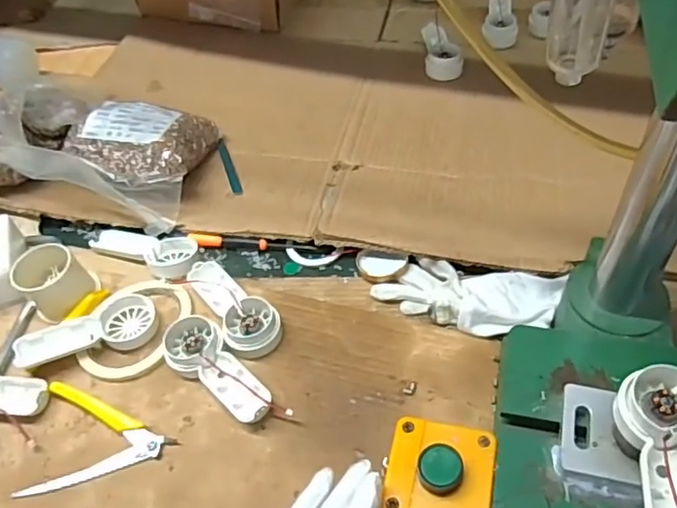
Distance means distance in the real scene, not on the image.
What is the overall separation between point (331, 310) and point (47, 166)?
0.30 metres

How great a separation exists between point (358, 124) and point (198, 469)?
0.42 m

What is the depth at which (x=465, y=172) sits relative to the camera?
1.999 ft

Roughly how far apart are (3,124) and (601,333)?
0.56m

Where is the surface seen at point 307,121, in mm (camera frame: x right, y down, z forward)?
(-36, -159, 702)

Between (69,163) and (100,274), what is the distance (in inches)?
4.24

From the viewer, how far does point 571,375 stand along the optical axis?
1.293ft

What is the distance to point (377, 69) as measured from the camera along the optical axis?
765mm

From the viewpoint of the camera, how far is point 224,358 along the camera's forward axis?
1.594ft

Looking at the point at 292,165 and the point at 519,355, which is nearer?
the point at 519,355

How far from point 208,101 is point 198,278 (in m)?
0.29

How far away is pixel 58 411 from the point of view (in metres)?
0.49

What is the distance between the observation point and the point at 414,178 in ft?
2.00

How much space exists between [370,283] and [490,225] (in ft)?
0.42

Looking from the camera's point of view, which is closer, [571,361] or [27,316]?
[571,361]

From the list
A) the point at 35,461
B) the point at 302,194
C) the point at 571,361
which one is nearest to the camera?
the point at 571,361

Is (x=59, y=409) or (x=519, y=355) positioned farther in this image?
(x=59, y=409)

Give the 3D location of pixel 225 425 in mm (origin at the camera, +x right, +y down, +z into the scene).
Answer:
(-88, 136, 466)

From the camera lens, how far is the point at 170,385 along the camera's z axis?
0.49 m

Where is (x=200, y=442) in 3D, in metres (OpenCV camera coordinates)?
(-0.106, 0.147, 0.461)

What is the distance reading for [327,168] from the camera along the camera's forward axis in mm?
637

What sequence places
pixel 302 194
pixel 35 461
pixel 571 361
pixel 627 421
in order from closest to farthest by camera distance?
pixel 627 421 < pixel 571 361 < pixel 35 461 < pixel 302 194

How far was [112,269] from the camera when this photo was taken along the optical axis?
22.94 inches
